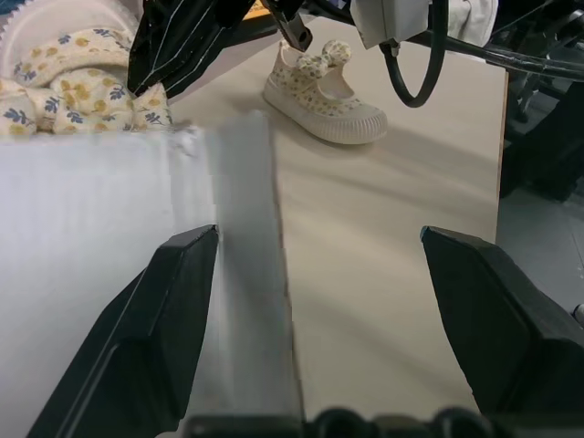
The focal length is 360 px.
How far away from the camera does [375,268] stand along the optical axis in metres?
0.288

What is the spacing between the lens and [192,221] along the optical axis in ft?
0.353

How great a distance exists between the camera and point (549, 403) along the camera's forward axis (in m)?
0.061

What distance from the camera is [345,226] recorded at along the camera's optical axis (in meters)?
0.317

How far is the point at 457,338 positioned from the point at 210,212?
7.4 cm

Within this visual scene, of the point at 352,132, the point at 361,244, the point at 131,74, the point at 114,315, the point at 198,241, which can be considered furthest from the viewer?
the point at 352,132

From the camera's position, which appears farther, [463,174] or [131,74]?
[463,174]

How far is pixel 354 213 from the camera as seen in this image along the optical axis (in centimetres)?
33.2

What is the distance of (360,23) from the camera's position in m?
0.154

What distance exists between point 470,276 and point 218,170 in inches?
2.92

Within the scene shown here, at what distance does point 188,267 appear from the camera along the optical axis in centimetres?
7.6

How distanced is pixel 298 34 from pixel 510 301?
0.160 m

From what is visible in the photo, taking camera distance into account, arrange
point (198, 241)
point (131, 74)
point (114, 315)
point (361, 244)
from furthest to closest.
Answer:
point (361, 244)
point (131, 74)
point (198, 241)
point (114, 315)

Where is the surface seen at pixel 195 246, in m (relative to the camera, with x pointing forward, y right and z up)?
(0.082, -0.021, -0.006)

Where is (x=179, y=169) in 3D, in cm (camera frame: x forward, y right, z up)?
(10.9, -3.4, 1.6)

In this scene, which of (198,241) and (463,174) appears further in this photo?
(463,174)

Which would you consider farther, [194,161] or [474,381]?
[194,161]

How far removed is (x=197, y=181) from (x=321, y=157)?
288 millimetres

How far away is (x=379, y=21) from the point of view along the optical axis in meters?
0.147

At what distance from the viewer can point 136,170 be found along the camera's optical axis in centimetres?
10.6

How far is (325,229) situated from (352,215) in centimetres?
3.4

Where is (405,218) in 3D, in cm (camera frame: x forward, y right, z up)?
(33.6, 10.8, 0.3)
